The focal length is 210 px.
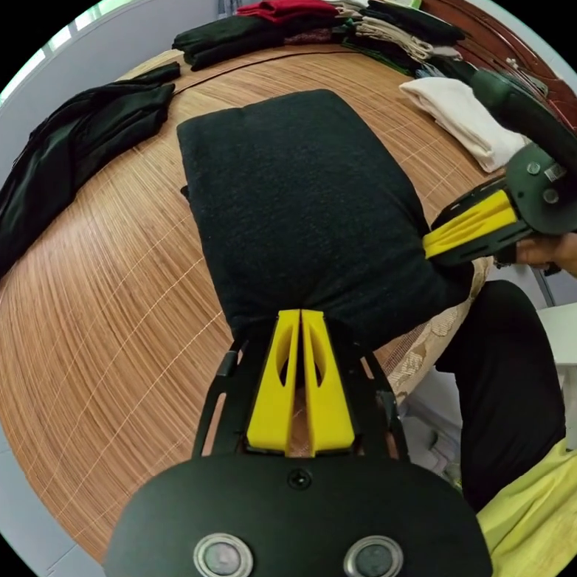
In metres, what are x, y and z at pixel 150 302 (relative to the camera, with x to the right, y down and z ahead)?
(-0.187, 0.013, 0.248)

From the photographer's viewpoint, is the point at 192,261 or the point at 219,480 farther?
the point at 192,261

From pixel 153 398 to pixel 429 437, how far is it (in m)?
1.157

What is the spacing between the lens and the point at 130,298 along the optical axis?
0.819 feet

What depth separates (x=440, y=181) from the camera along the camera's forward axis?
307 mm

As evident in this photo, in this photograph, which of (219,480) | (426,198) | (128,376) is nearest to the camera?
(219,480)

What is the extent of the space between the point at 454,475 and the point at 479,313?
37.3 centimetres

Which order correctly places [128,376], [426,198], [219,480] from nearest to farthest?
[219,480] < [128,376] < [426,198]

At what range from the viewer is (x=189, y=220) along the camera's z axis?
0.920ft

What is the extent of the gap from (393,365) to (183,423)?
0.920 feet

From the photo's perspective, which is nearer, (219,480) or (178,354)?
(219,480)

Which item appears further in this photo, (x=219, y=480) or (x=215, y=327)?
(x=215, y=327)

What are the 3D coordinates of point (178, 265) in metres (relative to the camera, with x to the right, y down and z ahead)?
(-0.148, -0.035, 0.261)

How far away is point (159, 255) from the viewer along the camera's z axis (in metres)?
0.266

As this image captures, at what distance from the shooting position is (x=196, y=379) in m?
0.222

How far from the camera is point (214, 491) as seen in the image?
36 millimetres

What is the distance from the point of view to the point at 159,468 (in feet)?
0.613

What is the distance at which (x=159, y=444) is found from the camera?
0.647 feet

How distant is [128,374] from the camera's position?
222 millimetres

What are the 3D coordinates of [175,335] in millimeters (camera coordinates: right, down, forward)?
(-143, 55, 237)

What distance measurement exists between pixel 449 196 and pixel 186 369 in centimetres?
51.0

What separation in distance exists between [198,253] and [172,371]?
0.156 metres

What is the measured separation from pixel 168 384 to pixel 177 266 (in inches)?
6.10
